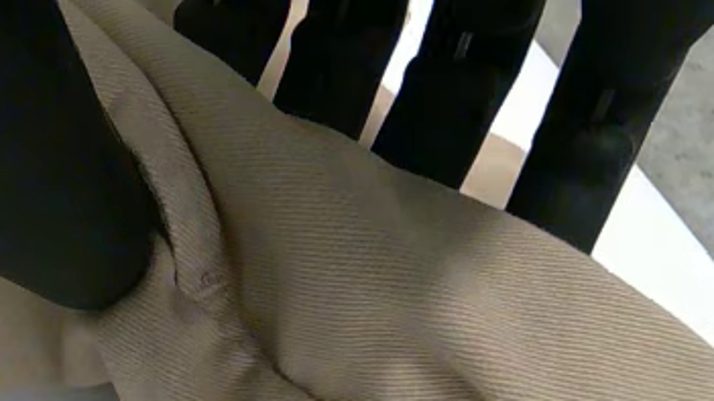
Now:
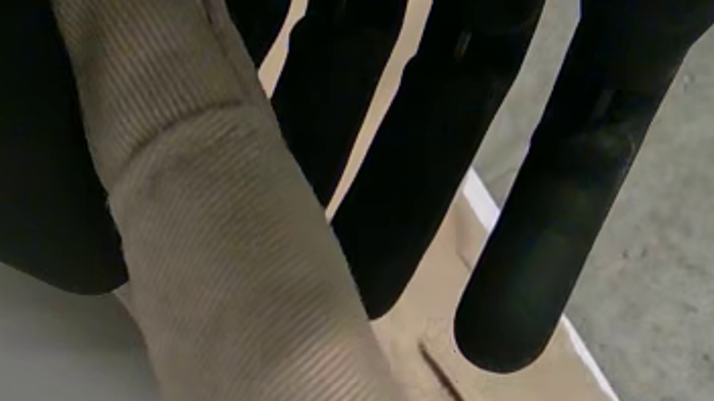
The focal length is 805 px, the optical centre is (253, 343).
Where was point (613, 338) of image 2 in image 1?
hidden
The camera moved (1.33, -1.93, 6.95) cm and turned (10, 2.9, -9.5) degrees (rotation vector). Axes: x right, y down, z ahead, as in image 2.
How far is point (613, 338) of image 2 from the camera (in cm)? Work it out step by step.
Same point in image 1: hidden, so can't triangulate
Depth by eye ≈ 57.3 cm
